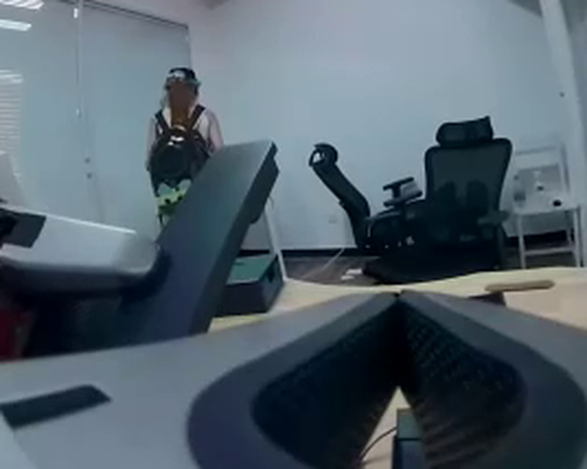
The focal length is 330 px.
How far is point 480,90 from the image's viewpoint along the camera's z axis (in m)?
1.77

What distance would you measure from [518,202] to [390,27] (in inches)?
59.61

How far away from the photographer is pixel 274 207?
117.67 inches

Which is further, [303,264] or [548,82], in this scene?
[303,264]

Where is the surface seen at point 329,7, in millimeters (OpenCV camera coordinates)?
(191, -1721, 2161)

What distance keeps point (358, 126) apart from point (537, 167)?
1.31 meters

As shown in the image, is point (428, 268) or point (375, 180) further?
point (375, 180)

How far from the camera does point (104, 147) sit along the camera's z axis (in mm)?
2380

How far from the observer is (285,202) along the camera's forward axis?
291.1cm

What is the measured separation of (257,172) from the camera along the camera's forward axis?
18.3 cm

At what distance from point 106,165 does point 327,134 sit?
5.475ft

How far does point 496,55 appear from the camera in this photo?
1637mm

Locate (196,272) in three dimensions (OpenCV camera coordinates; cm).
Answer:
(-4.2, 1.7, 15.2)

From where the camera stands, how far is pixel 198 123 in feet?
5.74

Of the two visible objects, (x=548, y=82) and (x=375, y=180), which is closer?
(x=548, y=82)

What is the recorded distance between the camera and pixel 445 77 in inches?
73.65

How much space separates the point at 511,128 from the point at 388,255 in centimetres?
123.0

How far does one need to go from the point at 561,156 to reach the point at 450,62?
988mm

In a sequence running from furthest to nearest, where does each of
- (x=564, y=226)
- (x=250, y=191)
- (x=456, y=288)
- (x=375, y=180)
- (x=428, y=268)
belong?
(x=375, y=180) → (x=564, y=226) → (x=428, y=268) → (x=456, y=288) → (x=250, y=191)

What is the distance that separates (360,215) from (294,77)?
4.224ft

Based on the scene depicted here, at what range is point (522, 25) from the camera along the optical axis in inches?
57.76

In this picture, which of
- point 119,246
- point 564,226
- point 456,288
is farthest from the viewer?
point 564,226

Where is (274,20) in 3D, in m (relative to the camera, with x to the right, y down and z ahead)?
(-0.250, -1.747, 2.453)
